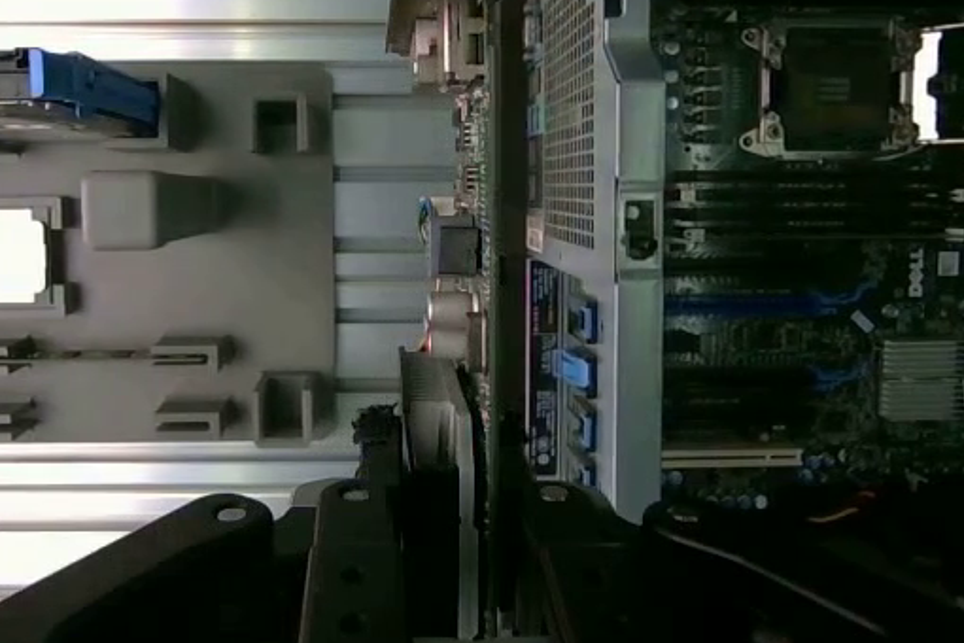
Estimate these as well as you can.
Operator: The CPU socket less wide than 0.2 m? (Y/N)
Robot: Y
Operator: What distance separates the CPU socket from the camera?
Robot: About 0.395 m
